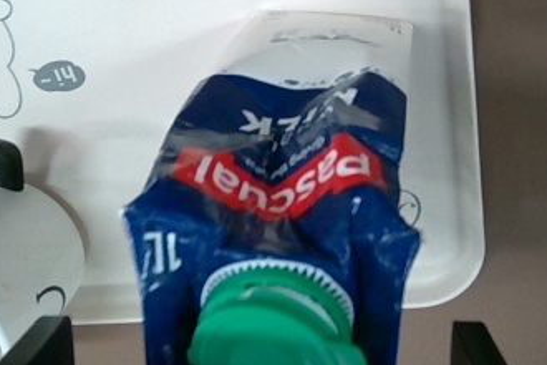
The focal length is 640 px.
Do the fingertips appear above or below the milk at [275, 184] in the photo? Below
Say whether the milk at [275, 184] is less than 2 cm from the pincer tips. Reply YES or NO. NO
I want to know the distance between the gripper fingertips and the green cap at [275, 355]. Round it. Approximately 5 cm
